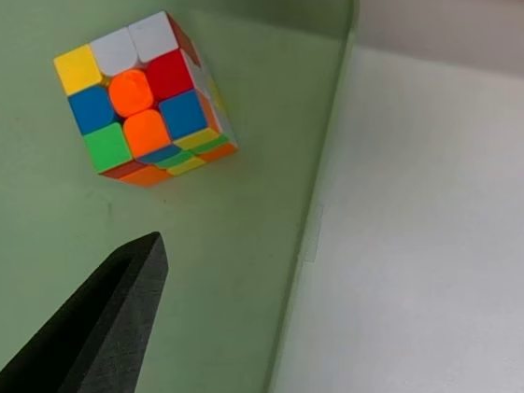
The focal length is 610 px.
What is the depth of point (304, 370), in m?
0.322
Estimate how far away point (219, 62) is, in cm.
31.8
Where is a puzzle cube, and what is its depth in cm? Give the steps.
Position in the image: (140, 91)
Opposite edges: (115, 31), (174, 175)
Size in pixels = √((174 − 115)² + (175 − 31)²) = 156 px
True size ≈ 7.0 cm
Distance = focal length × true size / size in pixels = 610 × 7.0 / 156 = 27.4 cm
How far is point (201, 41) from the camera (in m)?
0.318
